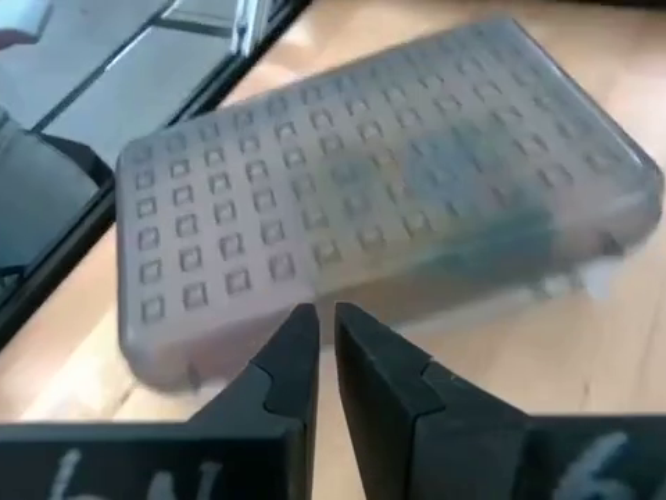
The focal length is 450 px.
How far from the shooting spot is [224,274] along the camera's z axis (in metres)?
0.162

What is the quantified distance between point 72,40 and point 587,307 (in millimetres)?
2621

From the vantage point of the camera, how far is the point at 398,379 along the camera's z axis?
71mm

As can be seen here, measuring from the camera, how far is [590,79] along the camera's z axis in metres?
0.283

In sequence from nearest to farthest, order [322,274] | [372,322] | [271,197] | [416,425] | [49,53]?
[416,425] < [372,322] < [322,274] < [271,197] < [49,53]

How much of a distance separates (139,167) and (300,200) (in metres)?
0.086

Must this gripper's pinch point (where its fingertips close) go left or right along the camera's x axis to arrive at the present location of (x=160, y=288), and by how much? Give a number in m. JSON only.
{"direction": "left", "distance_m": 0.064}

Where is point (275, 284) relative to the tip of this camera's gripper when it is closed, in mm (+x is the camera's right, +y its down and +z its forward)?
(-19, -7, 47)

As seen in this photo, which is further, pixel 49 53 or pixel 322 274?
pixel 49 53

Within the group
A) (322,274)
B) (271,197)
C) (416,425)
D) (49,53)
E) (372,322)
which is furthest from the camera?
(49,53)

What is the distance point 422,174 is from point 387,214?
2.1 centimetres

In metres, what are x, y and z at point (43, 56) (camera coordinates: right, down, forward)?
(-1.449, -0.973, 2.123)

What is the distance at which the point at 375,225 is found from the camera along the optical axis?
0.162 meters

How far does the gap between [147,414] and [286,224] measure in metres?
0.122

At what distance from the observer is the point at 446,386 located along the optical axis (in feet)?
0.226

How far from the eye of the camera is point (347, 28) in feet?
1.182

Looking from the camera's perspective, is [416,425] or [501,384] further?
[501,384]

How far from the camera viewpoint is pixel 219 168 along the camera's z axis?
19.3 cm

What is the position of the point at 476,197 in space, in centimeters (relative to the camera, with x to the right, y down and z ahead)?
(4.9, -1.8, 16.1)

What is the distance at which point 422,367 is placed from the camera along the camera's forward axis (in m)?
0.075

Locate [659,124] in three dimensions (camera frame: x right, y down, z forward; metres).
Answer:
(0.172, -0.067, 0.257)

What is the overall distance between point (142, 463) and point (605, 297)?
0.221 m

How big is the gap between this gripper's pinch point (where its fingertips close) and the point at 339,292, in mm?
43

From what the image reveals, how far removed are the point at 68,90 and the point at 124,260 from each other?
6.991 feet

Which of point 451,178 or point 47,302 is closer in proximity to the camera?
point 451,178

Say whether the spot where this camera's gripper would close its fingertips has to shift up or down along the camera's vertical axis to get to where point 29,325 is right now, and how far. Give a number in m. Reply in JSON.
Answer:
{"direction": "down", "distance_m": 0.026}

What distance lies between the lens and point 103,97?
1.774m
